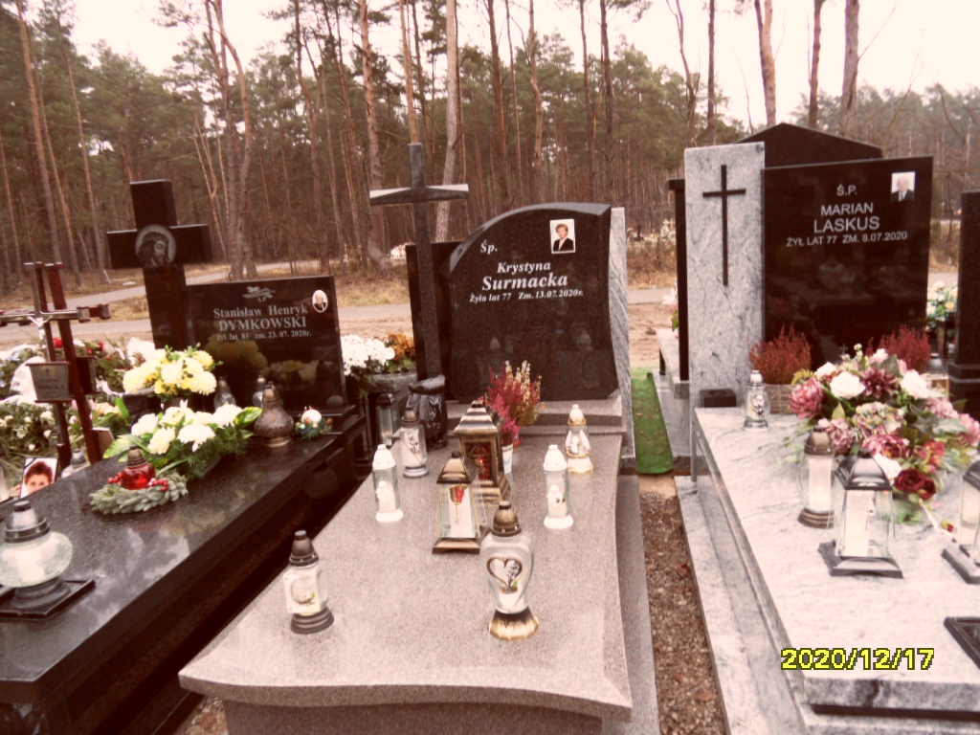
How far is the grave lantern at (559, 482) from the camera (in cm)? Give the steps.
Edge pixels: (556, 444), (558, 530)
Physical size ≈ 27.7 cm
Apparent size = √((558 − 556)² + (530 − 444)²) = 86 px
Focal length ≈ 680 px
Depth = focal length × physical size ÷ apparent size = 680 × 27.7 ÷ 86 = 219.0 cm
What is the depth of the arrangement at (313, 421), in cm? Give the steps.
Edge pixels: (295, 424), (331, 424)
Physical size ≈ 17.4 cm
Apparent size = 331 − 295 = 36 px
Depth = focal length × physical size ÷ apparent size = 680 × 17.4 ÷ 36 = 328.7 cm
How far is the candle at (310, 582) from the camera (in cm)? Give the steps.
Edge pixels: (295, 532), (318, 632)
Physical size ≈ 26.1 cm
Apparent size = √((318 − 295)² + (632 − 532)²) = 103 px
Depth = focal length × physical size ÷ apparent size = 680 × 26.1 ÷ 103 = 172.3 cm
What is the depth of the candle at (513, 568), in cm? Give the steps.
Edge pixels: (504, 498), (515, 639)
Physical size ≈ 34.3 cm
Apparent size = √((515 − 504)² + (639 − 498)²) = 141 px
Depth = focal length × physical size ÷ apparent size = 680 × 34.3 ÷ 141 = 165.4 cm
